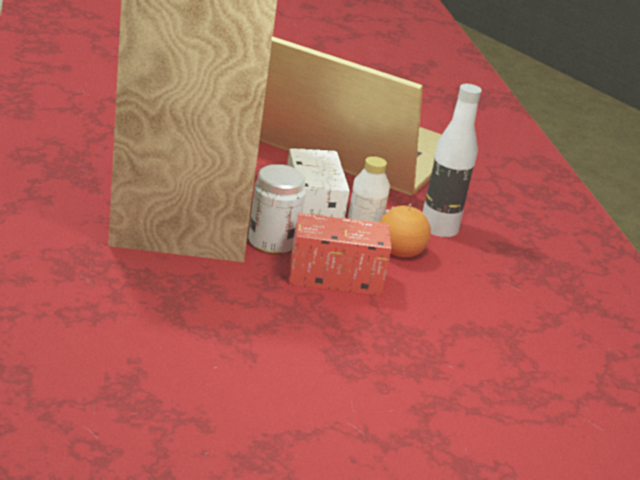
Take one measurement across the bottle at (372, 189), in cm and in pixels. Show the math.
Real span ≈ 4.8 cm
Opposite edges: (354, 186), (387, 192)
Span in the image = √((387 − 354)² + (192 − 186)²) = 34 px
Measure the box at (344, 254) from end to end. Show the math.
Real span ≈ 13.0 cm
Opposite edges: (292, 248), (388, 260)
Span in the image = √((388 − 292)² + (260 − 248)²) = 97 px
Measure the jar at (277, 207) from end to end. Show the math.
Real span ≈ 12.5 cm
Opposite edges: (271, 253), (283, 165)
Span in the image = √((283 − 271)² + (253 − 165)²) = 89 px
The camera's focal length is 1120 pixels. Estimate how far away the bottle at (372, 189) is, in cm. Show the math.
Distance from the camera = focal length × real span / span in the image = 1120 × 4.8 / 34 = 158.1 cm
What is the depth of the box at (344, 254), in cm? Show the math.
Distance from the camera = focal length × real span / span in the image = 1120 × 13.0 / 97 = 150.1 cm
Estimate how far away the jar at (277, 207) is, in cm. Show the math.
Distance from the camera = focal length × real span / span in the image = 1120 × 12.5 / 89 = 157.3 cm
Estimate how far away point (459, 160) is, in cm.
163.9
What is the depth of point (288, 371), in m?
1.363
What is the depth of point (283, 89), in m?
1.783
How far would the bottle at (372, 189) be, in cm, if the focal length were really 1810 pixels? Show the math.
Distance from the camera = focal length × real span / span in the image = 1810 × 4.8 / 34 = 255.5 cm
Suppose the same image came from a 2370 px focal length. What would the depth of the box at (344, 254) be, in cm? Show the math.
Distance from the camera = focal length × real span / span in the image = 2370 × 13.0 / 97 = 317.6 cm
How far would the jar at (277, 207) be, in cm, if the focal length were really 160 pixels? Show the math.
Distance from the camera = focal length × real span / span in the image = 160 × 12.5 / 89 = 22.5 cm
